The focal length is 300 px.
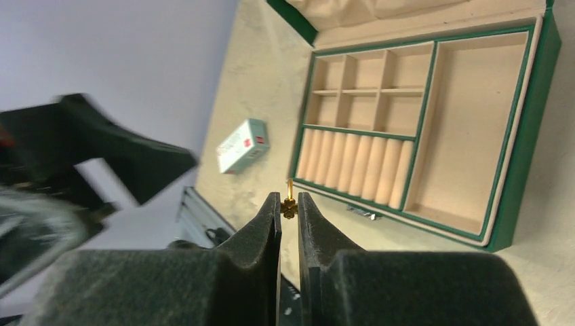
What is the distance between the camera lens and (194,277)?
0.032 metres

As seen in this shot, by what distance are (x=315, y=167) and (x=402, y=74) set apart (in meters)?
0.134

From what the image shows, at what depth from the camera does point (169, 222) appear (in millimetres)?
731

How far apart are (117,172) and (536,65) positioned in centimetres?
30.9

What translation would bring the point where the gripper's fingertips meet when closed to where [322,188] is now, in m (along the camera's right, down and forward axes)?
(0.034, 0.008, 0.178)

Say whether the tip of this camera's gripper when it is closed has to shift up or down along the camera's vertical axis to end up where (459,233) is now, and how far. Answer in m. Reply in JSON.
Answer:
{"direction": "down", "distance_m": 0.035}

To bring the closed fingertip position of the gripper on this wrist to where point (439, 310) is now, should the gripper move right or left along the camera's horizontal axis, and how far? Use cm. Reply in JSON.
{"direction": "right", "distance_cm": 1.7}

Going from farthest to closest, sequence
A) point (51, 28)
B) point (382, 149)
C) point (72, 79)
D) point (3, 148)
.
point (72, 79) > point (51, 28) > point (382, 149) > point (3, 148)

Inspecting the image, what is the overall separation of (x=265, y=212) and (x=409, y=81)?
0.229 metres

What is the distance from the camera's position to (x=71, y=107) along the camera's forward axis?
0.207 meters

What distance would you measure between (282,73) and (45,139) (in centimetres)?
36.0

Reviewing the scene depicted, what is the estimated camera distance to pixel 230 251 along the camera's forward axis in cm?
7.5

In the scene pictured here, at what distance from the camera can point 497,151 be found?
0.223 m

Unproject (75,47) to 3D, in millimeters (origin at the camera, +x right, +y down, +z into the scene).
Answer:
(-380, -209, 508)

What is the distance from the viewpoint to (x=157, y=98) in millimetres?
616

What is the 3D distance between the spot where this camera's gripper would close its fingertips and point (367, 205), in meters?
0.152

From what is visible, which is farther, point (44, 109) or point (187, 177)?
point (187, 177)

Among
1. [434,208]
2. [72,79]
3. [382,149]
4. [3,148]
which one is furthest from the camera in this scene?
[72,79]

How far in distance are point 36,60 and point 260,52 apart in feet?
1.215

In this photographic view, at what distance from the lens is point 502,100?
224mm

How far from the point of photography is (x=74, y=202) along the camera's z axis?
0.692ft

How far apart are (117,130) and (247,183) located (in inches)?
13.13

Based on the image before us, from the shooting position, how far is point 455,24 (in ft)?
0.768

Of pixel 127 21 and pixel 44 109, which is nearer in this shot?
pixel 44 109

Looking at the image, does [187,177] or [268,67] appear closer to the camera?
[268,67]

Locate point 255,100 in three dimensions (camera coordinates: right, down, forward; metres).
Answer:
(-0.070, -0.125, 0.544)

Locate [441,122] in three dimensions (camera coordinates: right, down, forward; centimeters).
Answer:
(12.9, -4.0, 25.6)
